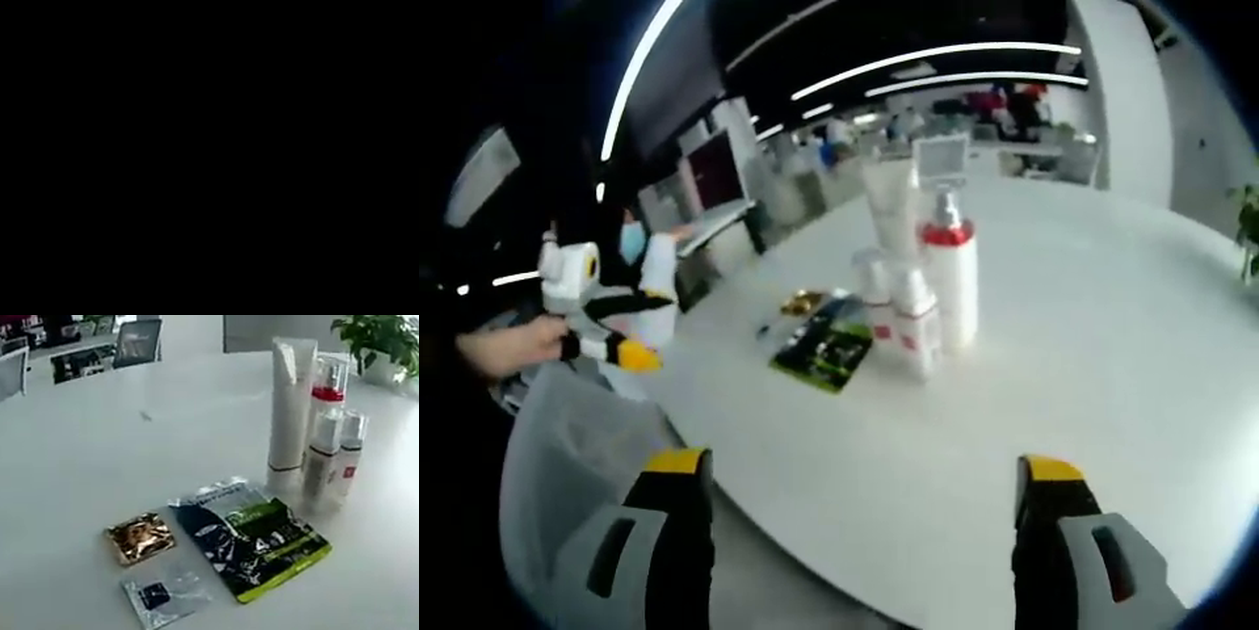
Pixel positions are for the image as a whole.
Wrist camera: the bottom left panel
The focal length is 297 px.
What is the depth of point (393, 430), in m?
0.528
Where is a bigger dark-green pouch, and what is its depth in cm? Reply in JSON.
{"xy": [252, 537], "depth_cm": 29.6}
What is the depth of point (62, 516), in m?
0.338
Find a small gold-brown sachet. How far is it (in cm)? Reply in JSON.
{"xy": [142, 537], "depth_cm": 30.5}
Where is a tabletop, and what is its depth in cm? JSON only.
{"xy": [24, 512], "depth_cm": 34.9}
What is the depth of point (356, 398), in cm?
68.8
